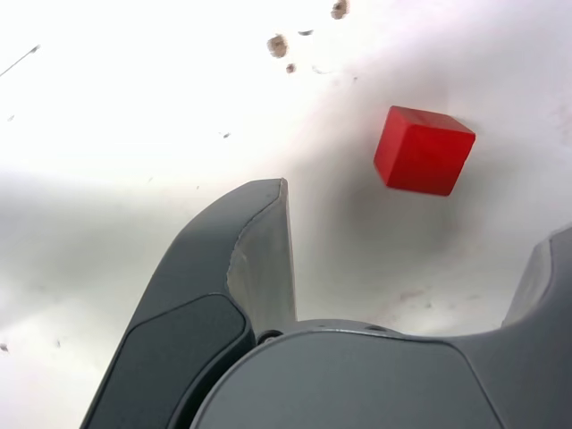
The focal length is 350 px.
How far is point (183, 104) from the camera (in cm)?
22.4
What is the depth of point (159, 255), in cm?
28.8
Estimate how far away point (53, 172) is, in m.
0.251
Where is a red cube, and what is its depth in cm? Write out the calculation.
Pixel: (424, 147)
Edges: (381, 139), (463, 165)
Size in the image = sqrt((463 - 381)**2 + (165 - 139)**2) = 86 px
Physical size ~ 5.1 cm
Distance from the camera = focal length * physical size / size in the image = 350 * 5.1 / 86 = 20.8 cm
